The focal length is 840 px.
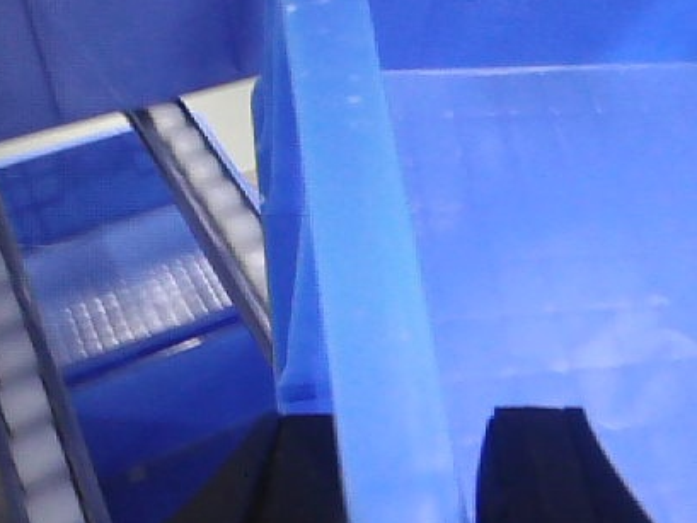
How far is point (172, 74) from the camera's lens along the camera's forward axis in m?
0.61

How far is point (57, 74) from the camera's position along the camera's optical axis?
569mm

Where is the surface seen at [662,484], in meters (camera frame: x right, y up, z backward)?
(0.105, -0.075, -0.281)

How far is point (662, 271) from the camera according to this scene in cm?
31.6

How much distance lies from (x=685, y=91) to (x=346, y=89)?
10.59 inches

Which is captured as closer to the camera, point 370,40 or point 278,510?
point 278,510

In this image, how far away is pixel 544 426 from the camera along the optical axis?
0.335ft

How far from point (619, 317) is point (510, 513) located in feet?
0.76

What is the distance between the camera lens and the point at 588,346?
30.2 cm

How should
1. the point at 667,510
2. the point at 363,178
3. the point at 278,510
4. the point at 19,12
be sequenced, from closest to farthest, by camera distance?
the point at 278,510
the point at 363,178
the point at 667,510
the point at 19,12

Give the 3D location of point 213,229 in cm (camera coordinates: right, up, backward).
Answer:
(-9.2, 2.3, -58.6)

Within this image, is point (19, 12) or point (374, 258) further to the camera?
point (19, 12)

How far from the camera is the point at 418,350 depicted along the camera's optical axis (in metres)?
0.12

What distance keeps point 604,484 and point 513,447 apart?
11mm

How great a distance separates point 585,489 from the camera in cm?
9.2

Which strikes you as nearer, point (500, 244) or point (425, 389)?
point (425, 389)

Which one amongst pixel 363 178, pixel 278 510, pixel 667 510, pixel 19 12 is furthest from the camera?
pixel 19 12

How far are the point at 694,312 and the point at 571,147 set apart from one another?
84 millimetres

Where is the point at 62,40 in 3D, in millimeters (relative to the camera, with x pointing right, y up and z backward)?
(-183, 143, -551)

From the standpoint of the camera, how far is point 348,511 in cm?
10.1

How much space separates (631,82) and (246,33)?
316 millimetres

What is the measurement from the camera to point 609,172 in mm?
339

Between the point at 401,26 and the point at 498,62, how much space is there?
55mm
